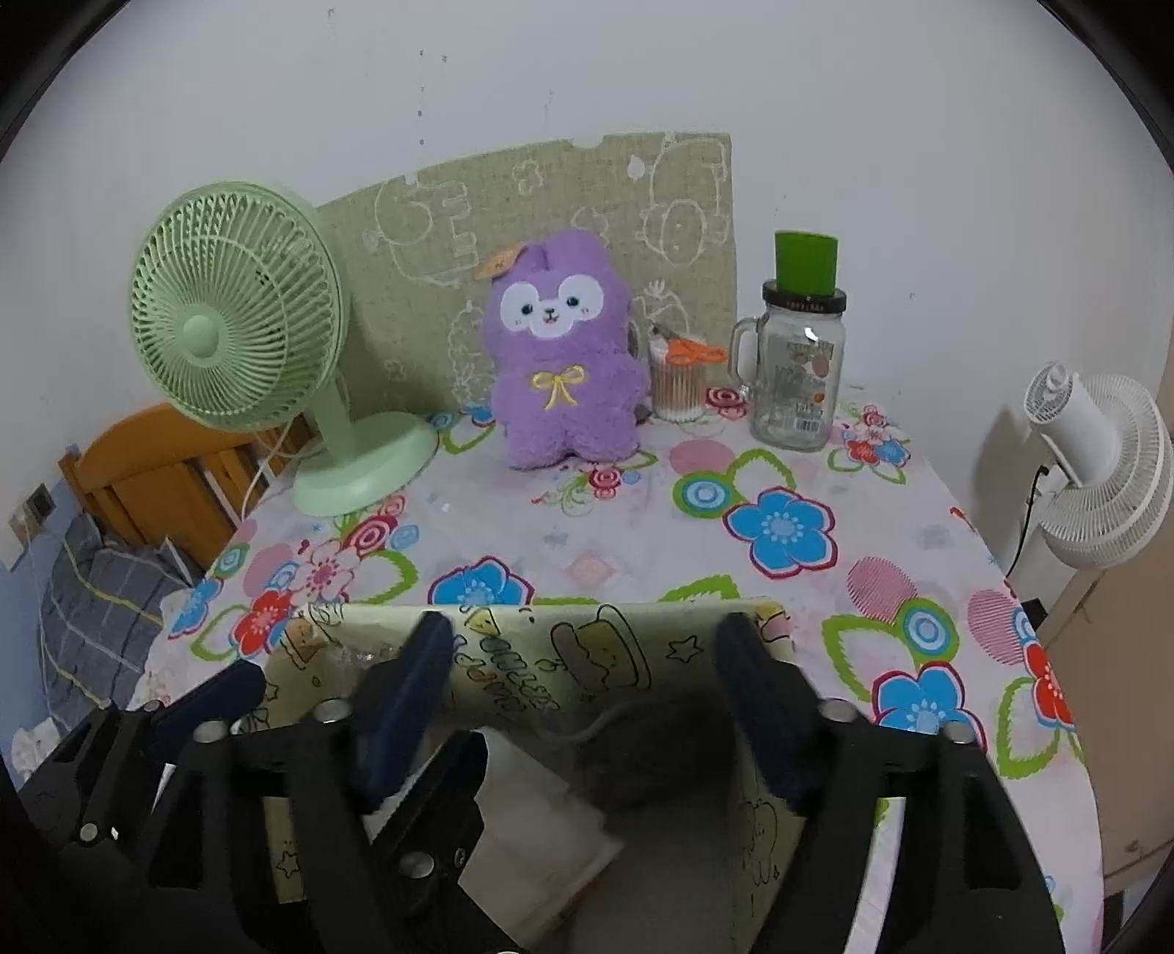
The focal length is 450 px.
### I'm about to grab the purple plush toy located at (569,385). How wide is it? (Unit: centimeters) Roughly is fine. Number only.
12

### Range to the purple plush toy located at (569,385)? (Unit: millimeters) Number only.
356

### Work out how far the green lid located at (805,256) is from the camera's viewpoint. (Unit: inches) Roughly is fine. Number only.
11

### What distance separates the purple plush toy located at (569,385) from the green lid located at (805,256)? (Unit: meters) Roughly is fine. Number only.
0.22

